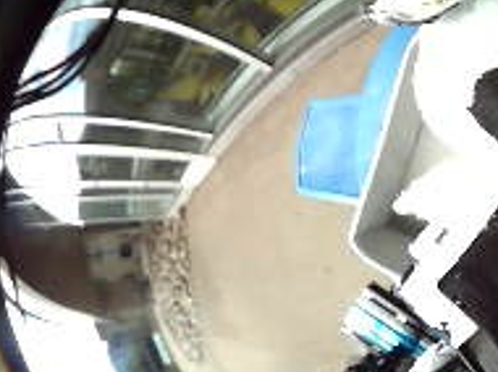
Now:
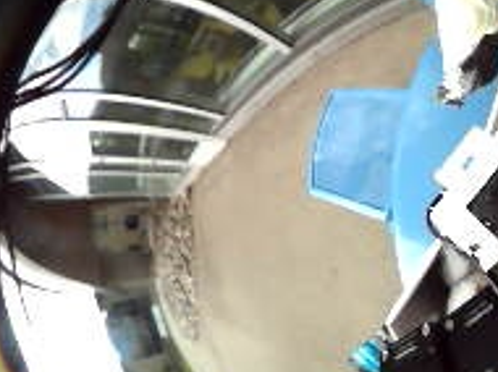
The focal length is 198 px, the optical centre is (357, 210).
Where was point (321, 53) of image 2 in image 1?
[299, 69]
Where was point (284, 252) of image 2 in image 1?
[280, 259]
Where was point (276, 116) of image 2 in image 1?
[262, 131]
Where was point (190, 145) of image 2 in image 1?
[180, 165]
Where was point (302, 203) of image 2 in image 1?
[293, 209]
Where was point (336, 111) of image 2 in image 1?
[315, 119]
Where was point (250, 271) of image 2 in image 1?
[248, 282]
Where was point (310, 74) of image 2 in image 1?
[291, 90]
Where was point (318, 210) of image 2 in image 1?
[308, 214]
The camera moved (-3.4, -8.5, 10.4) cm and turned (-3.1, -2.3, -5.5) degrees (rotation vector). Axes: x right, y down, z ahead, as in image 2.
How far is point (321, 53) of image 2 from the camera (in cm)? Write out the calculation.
Match in image 1: (299, 69)
Lens distortion: too large to triangulate
Depth ≈ 126.6 cm
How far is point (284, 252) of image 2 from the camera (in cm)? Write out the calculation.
Match in image 1: (280, 259)
Lens distortion: too large to triangulate
Depth ≈ 165.0 cm
